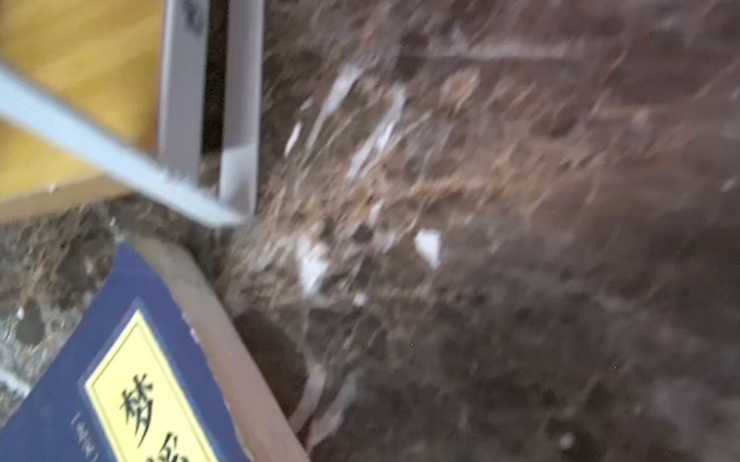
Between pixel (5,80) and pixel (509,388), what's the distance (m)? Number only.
0.103

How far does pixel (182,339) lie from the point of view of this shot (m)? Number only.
0.112

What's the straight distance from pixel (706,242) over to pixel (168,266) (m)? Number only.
0.120

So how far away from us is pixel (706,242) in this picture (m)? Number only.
0.097

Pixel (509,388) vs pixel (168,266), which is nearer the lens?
pixel (509,388)

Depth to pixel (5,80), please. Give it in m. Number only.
0.072

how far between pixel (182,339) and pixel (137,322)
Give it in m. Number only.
0.017

